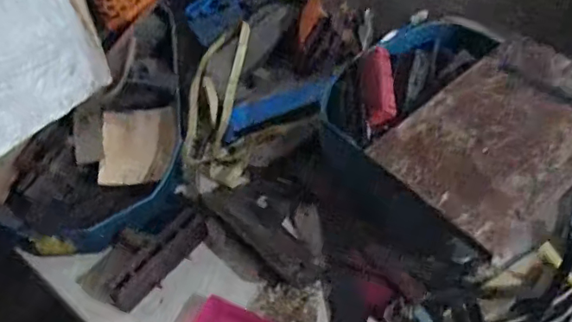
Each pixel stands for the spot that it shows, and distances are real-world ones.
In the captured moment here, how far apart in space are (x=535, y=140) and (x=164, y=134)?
49.6 cm

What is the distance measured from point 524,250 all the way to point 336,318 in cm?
25.5

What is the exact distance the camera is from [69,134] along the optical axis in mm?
721

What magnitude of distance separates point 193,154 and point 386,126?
0.969 feet

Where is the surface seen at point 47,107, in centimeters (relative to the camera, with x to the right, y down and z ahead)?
(-30.7, -6.8, 67.1)

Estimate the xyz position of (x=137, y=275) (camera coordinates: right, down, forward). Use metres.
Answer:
(-0.182, 0.141, 0.642)

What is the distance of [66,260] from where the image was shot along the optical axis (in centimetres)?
66.8

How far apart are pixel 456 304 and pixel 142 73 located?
570 millimetres

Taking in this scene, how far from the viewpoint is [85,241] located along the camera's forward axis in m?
0.679

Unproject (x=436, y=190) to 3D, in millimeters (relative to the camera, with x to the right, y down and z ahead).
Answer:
(159, 31, 550)

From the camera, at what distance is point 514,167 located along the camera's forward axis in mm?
556

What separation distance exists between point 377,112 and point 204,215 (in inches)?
10.36

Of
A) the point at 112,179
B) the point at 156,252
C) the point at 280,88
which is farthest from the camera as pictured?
the point at 280,88

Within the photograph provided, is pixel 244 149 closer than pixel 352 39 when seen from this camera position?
Yes

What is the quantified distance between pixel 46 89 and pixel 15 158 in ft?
0.424

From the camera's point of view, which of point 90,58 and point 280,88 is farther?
point 280,88

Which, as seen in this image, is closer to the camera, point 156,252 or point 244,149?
point 156,252

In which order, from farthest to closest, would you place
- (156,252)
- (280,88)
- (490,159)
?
1. (280,88)
2. (156,252)
3. (490,159)

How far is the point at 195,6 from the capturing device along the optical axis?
3.029 feet

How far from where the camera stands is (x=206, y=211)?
698mm

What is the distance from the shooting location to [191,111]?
0.788m

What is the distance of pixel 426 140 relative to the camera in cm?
59.1

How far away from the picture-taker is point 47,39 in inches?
25.30
